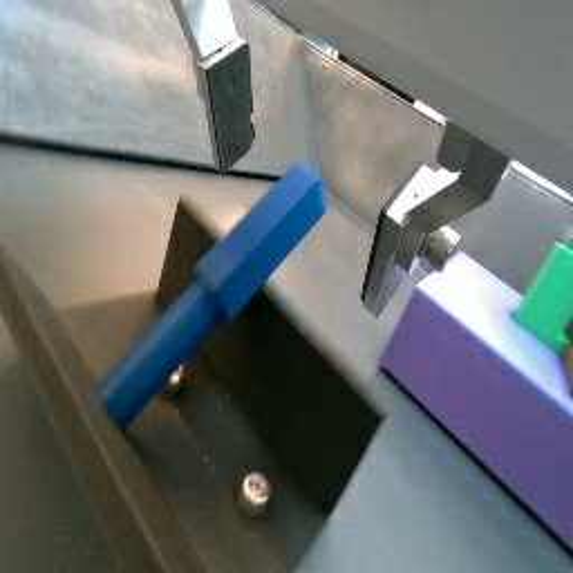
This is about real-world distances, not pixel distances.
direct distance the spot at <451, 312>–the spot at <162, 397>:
176 millimetres
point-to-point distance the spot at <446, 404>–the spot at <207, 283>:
177 millimetres
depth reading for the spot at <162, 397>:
139 millimetres
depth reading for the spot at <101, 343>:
144 millimetres
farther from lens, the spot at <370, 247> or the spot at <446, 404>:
The spot at <370, 247>
